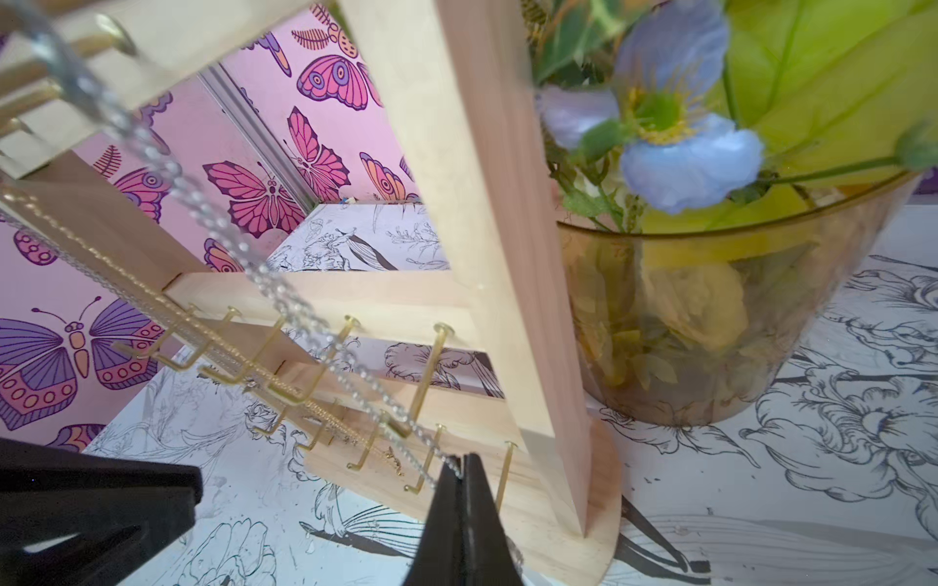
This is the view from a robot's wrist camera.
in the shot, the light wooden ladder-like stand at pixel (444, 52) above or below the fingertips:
above
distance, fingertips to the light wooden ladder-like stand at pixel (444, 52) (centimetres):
9.5
